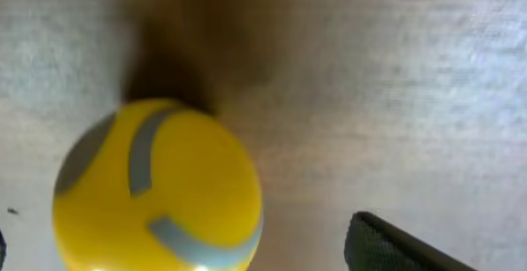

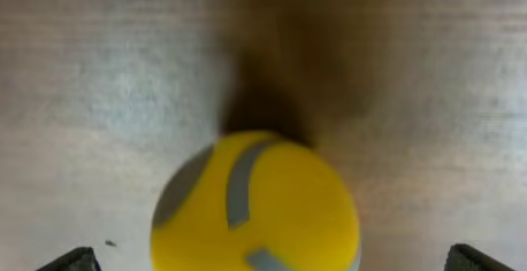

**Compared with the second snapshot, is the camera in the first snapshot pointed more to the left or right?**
Right

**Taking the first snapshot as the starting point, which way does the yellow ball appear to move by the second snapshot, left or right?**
Right

